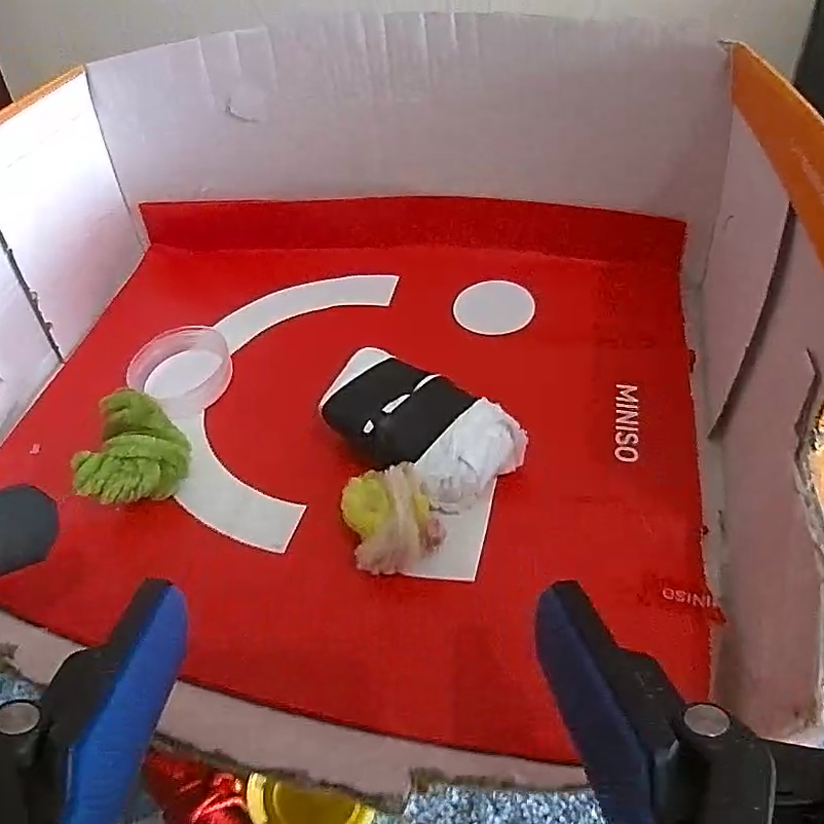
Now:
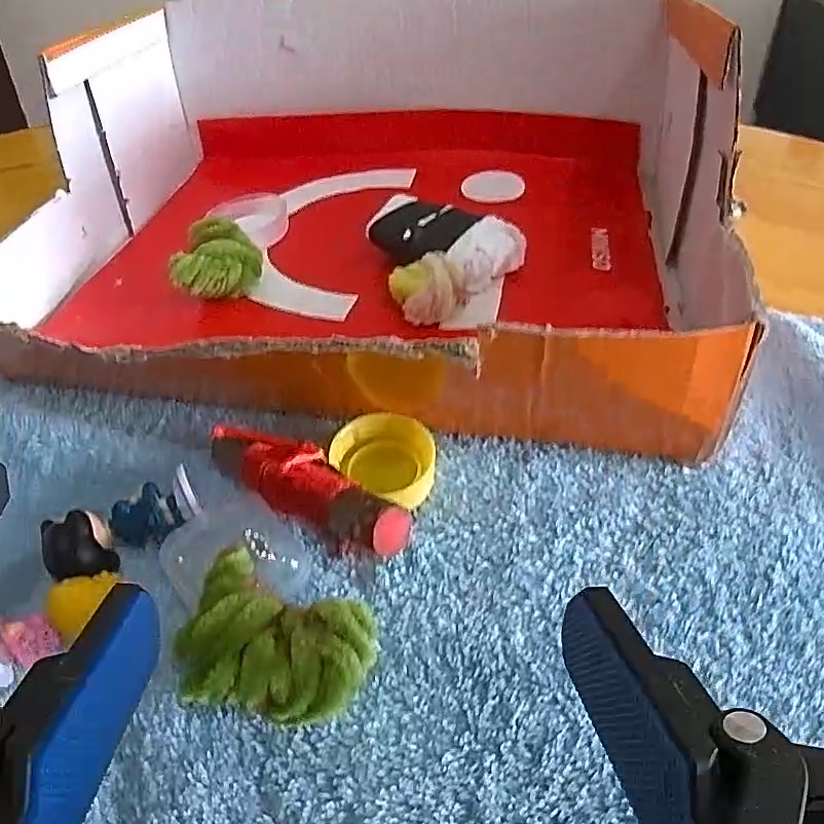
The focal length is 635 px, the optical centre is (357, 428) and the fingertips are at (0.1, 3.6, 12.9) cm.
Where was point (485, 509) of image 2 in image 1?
out of view
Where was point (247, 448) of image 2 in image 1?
[154, 768]
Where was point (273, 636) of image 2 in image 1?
out of view
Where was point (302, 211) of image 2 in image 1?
[254, 343]
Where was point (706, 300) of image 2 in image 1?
[762, 552]
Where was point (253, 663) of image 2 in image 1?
out of view
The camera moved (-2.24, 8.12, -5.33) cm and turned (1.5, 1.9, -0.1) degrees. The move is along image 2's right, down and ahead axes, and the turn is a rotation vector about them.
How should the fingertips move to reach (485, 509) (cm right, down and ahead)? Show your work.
Same point in image 1: out of view, so can't triangulate
Estimated depth ~ 17.7 cm
Right of the camera = (x - centre x) * depth / focal length = (485 - 357) * 17.7 / 635 = 3.6 cm
Down from the camera = (y - centre y) * depth / focal length = (509 - 428) * 17.7 / 635 = 2.3 cm
Offset = (right, down, depth) - fingertips = (3.6, 2.3, 17.7) - (0.1, 3.6, 12.9) = (3.5, -1.3, 4.8) cm
If I closed now, would that point be between the fingertips? no
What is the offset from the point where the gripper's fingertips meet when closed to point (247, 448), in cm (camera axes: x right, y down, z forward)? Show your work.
Same point in image 1: (154, 768)
Lens distortion: too large to triangulate
Estimated depth ~ 18.2 cm
Right of the camera = (x - centre x) * depth / focal length = (247 - 357) * 18.2 / 635 = -3.2 cm
Down from the camera = (y - centre y) * depth / focal length = (448 - 428) * 18.2 / 635 = 0.6 cm
Offset = (right, down, depth) - fingertips = (-3.2, 0.6, 18.2) - (0.1, 3.6, 12.9) = (-3.3, -3.0, 5.3) cm
If I closed now, would that point be between the fingertips? no
